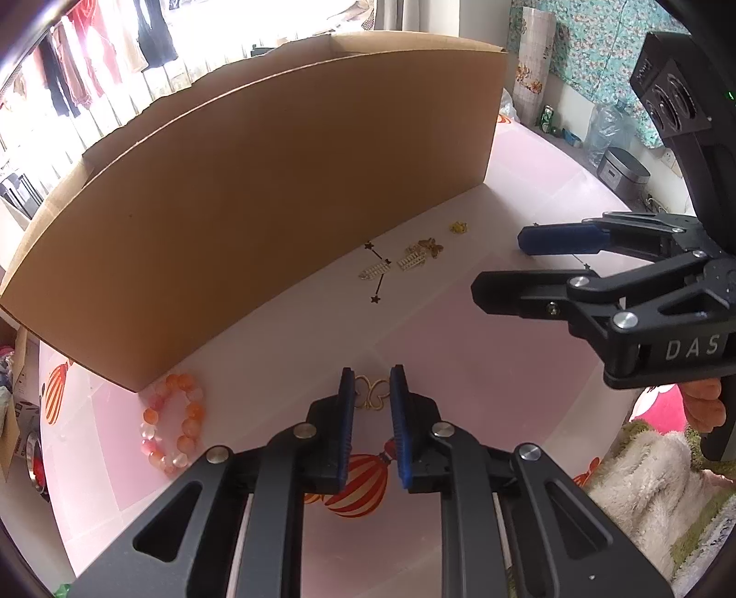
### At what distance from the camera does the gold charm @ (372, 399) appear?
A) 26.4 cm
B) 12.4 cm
B)

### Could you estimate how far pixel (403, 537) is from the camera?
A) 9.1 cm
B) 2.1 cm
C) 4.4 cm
A)

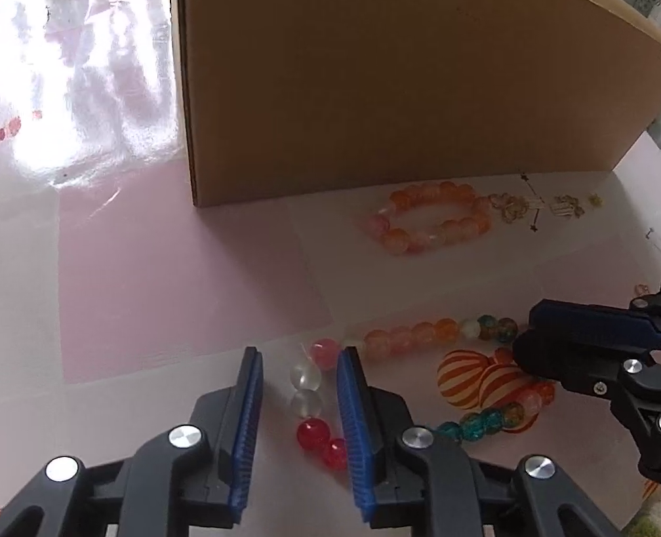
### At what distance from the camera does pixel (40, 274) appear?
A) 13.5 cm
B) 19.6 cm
A)

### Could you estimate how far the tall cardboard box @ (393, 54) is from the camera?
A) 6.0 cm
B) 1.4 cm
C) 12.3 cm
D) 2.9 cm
C)

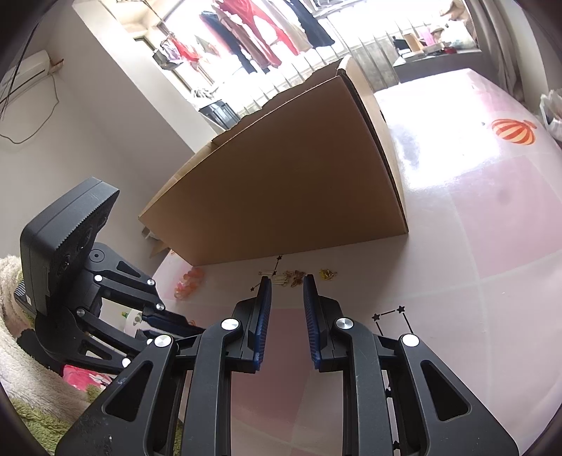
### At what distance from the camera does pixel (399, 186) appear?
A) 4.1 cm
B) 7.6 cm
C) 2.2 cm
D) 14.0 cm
D)

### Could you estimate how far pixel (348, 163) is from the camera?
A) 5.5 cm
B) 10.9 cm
B)

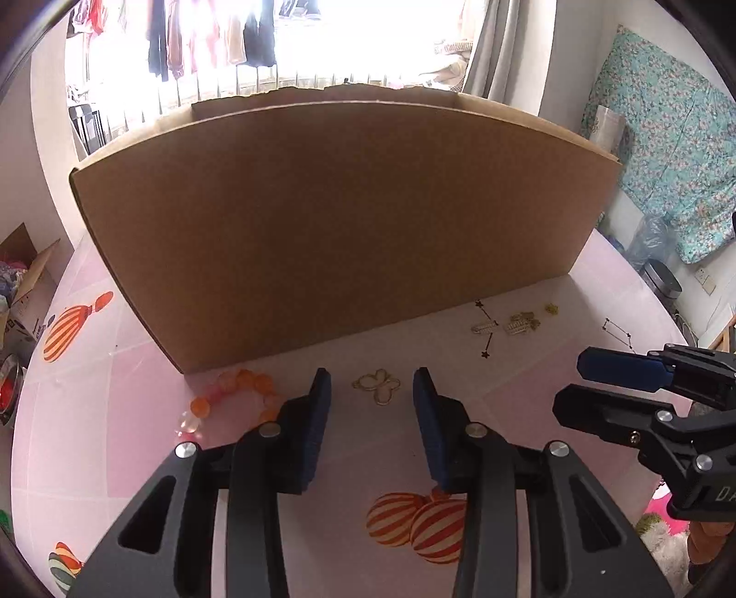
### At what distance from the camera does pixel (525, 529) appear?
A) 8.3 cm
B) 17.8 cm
A)

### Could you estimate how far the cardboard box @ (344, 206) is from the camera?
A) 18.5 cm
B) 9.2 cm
B)

